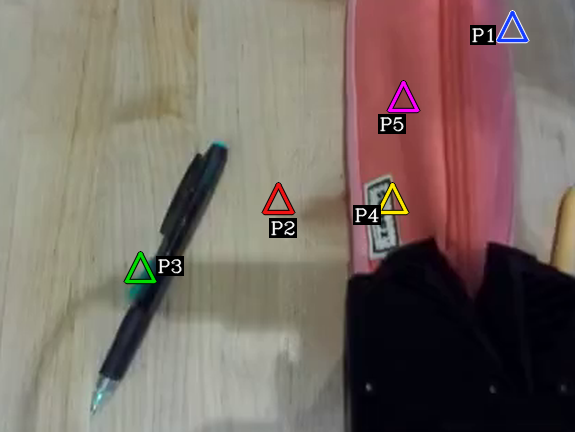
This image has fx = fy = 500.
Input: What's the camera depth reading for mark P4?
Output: 20.7 centimetres
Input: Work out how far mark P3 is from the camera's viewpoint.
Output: 27.0 centimetres
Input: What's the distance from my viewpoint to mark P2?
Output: 27.6 centimetres
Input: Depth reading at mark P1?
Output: 29.8 centimetres
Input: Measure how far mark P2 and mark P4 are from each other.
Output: 8.5 centimetres
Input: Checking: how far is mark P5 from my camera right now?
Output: 20.6 centimetres
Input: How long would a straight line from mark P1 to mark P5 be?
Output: 14.6 centimetres
